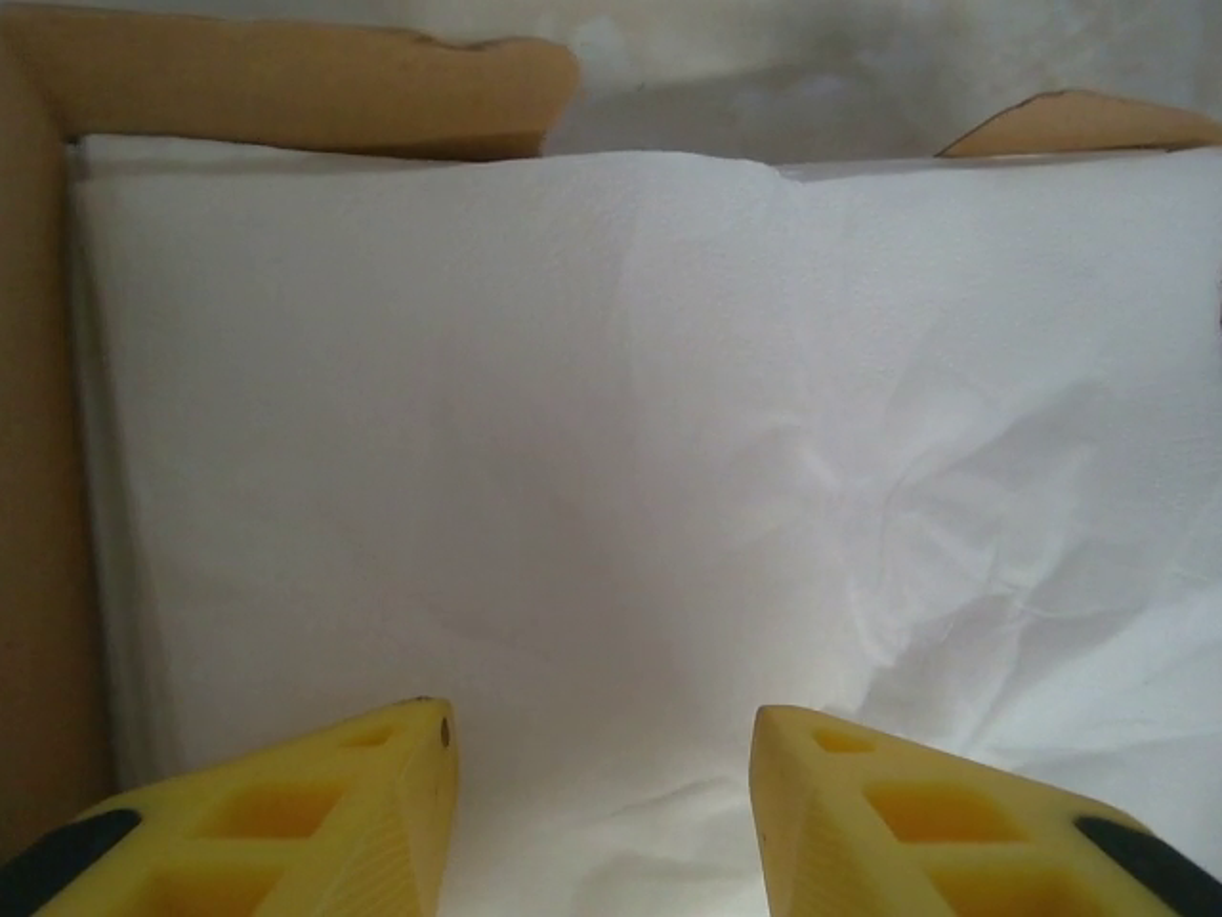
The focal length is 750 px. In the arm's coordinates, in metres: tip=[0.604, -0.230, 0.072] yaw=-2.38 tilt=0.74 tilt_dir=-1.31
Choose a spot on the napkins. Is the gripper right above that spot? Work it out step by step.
Napkins: pixel (575, 423)
Where the gripper would land: (588, 732)
Offset right in the picture ~ -0.004 m
Offset up in the picture ~ 0.041 m
Picture right, in the arm's axes = (cos(yaw), sin(yaw)) = (cos(-2.38), sin(-2.38)) = (-0.724, -0.690)
Picture up, in the arm's axes = (-sin(yaw), cos(yaw)) = (0.690, -0.724)
Move = offset right * picture right + offset up * picture up = -0.004 * (-0.724, -0.690) + 0.041 * (0.690, -0.724) = (0.031, -0.027) m
Target = tip + move = (0.604, -0.230) + (0.031, -0.027) = (0.635, -0.257) m
Length of the move = sqrt(0.031**2 + (-0.027)**2) = 0.041 m
Lined up (within 0.02 m)? 0.041 >= 0.02, so no
